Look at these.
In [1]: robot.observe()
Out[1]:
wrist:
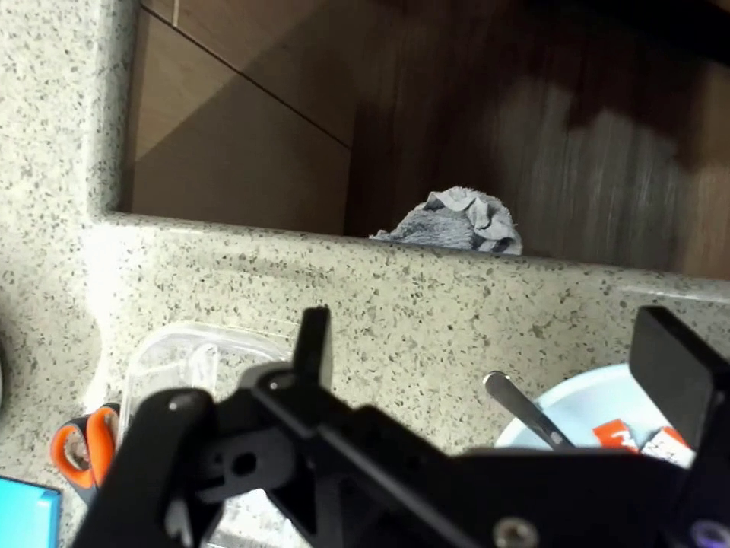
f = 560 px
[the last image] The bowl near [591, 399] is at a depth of 0.310 m.
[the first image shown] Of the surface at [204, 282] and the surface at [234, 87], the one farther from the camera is the surface at [234, 87].
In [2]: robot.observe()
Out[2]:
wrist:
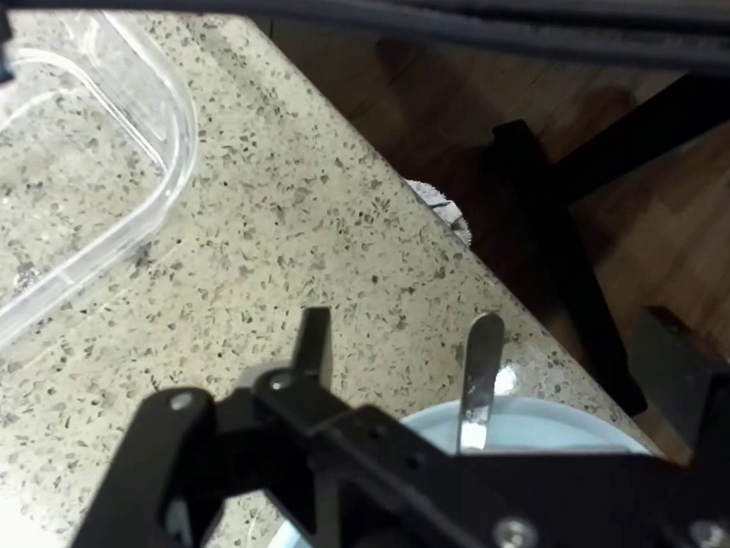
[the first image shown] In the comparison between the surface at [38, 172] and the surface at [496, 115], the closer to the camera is the surface at [38, 172].
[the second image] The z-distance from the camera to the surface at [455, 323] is 0.281 m.
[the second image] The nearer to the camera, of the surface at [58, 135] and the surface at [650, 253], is the surface at [58, 135].
